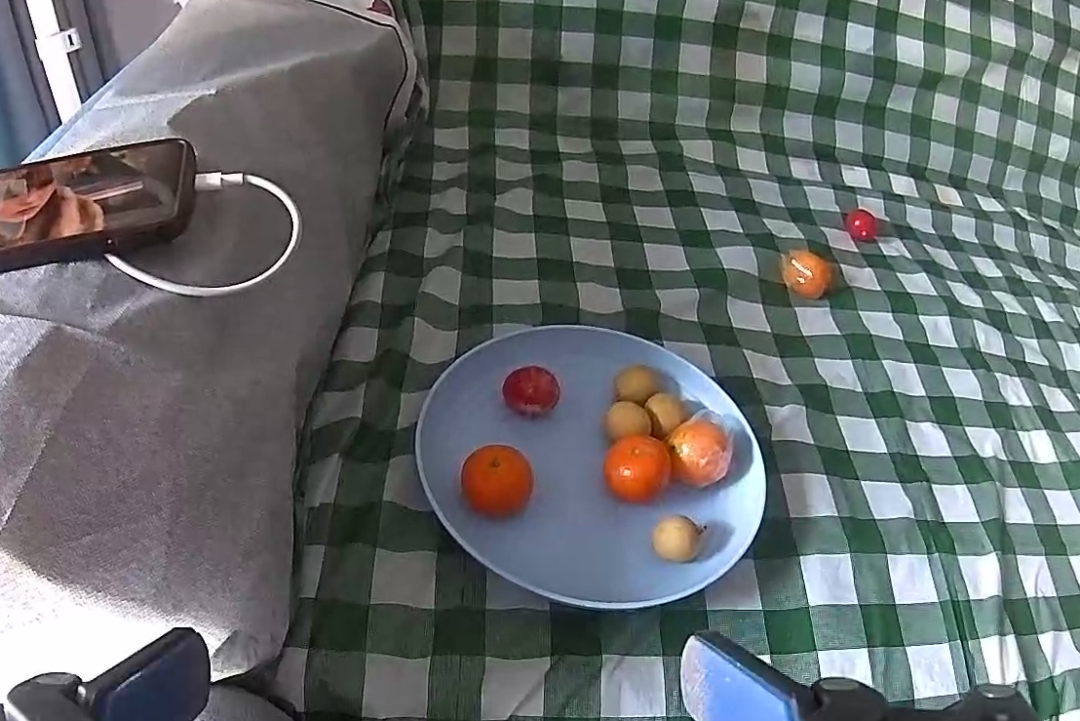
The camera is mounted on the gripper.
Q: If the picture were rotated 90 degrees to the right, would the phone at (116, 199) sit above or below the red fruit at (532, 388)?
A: Above
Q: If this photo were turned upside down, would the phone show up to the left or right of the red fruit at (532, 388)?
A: Right
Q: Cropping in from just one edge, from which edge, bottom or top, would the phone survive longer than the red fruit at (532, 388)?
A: Bottom
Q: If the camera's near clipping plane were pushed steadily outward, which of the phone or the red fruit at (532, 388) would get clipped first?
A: The phone
